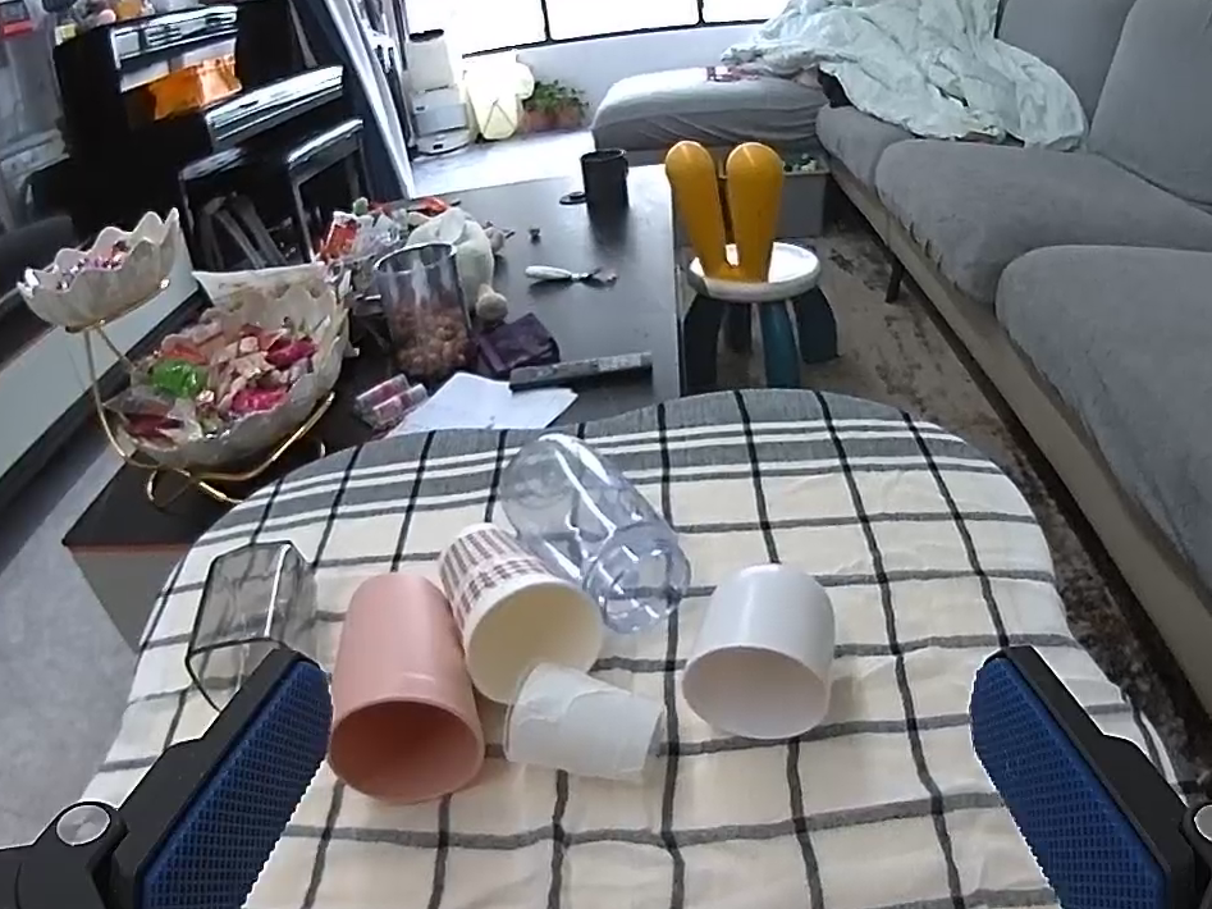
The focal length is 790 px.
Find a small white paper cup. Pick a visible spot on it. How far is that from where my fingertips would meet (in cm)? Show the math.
Where the fingertips would meet: at (657, 650), depth: about 12.9 cm
Small white paper cup: at (571, 722), depth: about 33.2 cm
Forward = object depth - fingertip depth = 33.2 - 12.9 = 20.3 cm
Right of the fingertips: about -3.6 cm
Down from the fingertips: about 9.2 cm
Distance = sqrt(forward^2 + right^2 + down^2) = sqrt(20.3^2 + (-3.6)^2 + 9.2^2) = 22.6 cm
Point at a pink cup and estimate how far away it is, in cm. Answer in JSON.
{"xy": [407, 727], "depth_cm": 35.8}
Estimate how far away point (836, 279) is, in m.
2.04
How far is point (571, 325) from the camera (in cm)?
99.2
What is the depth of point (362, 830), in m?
0.33
